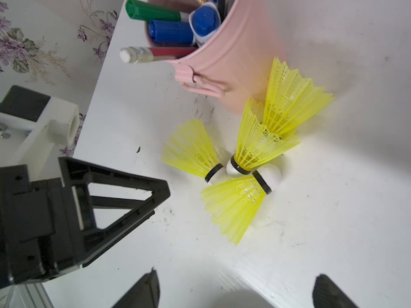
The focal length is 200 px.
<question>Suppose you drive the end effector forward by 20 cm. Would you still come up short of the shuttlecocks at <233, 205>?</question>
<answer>no</answer>
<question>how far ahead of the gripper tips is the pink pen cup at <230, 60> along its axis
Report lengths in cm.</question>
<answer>about 11.0 cm</answer>
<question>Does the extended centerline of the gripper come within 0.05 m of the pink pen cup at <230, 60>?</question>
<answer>no</answer>
